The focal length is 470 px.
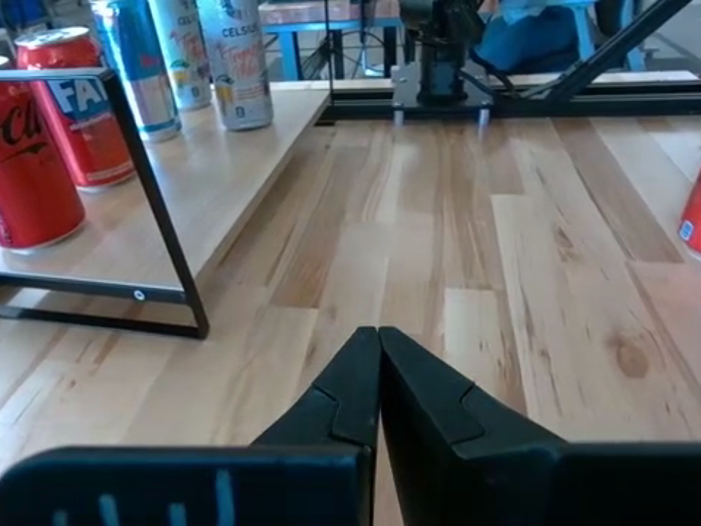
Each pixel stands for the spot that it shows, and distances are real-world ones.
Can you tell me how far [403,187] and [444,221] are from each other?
0.239 ft

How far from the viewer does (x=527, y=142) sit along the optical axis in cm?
55.1

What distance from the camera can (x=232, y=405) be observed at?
277 millimetres

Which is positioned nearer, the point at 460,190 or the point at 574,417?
the point at 574,417

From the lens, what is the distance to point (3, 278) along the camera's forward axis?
1.054 feet

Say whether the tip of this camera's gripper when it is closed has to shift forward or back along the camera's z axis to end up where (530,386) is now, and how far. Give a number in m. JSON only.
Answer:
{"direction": "forward", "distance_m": 0.167}

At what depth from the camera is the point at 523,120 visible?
60.5 cm

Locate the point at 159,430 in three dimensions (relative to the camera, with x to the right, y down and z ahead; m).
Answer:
(-0.109, 0.095, 0.265)

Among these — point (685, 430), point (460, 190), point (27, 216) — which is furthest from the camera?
point (460, 190)

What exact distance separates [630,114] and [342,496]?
2.257 feet

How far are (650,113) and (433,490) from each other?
2.198ft

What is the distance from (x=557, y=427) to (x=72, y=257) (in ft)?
1.08

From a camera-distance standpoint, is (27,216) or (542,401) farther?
(27,216)

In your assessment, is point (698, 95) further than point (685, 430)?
Yes

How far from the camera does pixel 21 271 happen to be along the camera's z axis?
1.047 ft

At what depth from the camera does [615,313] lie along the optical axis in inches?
12.63

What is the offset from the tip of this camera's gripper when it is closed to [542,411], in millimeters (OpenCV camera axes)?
(99, 62, 153)

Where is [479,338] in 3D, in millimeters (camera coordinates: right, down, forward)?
(84, 49, 310)

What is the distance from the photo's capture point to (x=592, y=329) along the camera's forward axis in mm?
311

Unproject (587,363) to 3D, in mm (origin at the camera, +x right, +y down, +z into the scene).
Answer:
(143, 60, 289)

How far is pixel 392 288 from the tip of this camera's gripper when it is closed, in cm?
24.7

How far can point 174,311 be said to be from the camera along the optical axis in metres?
0.34

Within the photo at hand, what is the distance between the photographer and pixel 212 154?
0.47 metres

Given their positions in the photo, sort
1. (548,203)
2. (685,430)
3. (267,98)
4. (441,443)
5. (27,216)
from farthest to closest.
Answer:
1. (267,98)
2. (548,203)
3. (27,216)
4. (685,430)
5. (441,443)

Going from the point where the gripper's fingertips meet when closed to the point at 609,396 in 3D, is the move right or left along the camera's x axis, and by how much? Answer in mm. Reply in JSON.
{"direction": "right", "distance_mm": 139}

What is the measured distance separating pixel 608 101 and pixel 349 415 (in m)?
0.65

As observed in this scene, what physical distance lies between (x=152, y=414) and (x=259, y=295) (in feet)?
0.38
